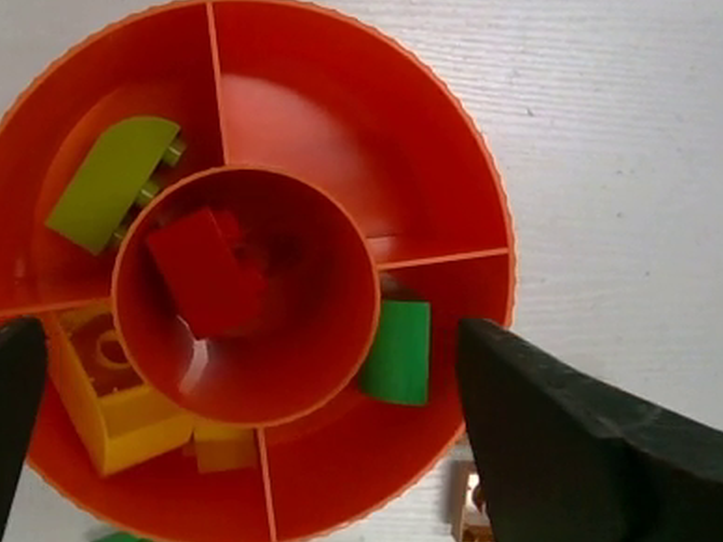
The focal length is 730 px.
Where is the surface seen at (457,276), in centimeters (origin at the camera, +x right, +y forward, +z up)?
(2.8, 22.3, -0.2)

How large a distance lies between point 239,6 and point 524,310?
0.592ft

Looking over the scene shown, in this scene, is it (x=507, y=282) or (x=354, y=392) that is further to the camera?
(x=354, y=392)

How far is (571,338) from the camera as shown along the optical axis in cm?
31.6

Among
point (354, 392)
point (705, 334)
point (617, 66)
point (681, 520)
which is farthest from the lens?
point (705, 334)

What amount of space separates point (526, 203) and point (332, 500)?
0.151 m

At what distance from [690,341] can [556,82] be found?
4.91 inches

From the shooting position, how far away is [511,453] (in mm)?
118

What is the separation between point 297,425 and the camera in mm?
253

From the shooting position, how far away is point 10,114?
171 millimetres

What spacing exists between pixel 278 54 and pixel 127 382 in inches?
4.34

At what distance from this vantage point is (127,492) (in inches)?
8.07

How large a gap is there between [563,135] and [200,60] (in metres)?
0.155

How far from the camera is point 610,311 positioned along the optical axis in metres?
0.318

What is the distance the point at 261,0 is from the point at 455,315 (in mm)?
107

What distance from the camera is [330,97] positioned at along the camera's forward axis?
254mm

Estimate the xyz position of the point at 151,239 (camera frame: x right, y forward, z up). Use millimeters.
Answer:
(-54, 184, 8)

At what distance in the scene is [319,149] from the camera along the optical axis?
263 mm

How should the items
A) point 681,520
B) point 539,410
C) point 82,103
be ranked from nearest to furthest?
point 681,520 → point 539,410 → point 82,103

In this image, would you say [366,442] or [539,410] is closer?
[539,410]

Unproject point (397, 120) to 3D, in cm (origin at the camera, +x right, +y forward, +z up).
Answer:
(1.1, 23.8, 4.9)

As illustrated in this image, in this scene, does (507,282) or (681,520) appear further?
(507,282)

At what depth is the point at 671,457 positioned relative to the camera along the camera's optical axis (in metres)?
0.080
